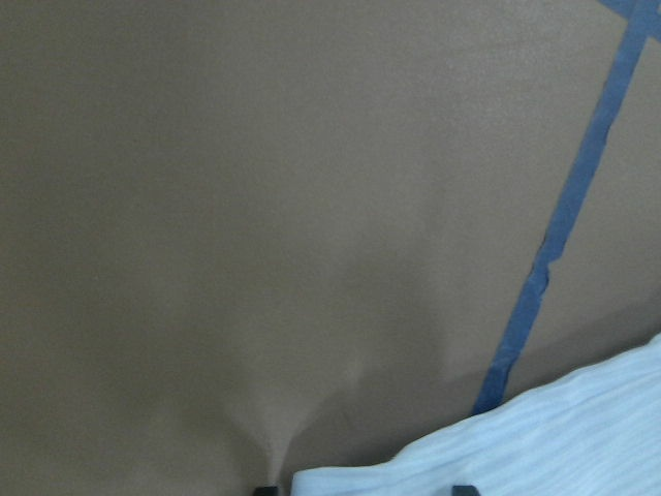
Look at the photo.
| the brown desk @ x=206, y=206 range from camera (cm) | 15.0 |
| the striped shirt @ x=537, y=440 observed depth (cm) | 17.4 |
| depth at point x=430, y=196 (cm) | 16.5 |
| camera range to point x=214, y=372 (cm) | 15.4 |
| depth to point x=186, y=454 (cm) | 15.3 |
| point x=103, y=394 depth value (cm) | 14.7 |
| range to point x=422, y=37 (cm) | 16.3 |
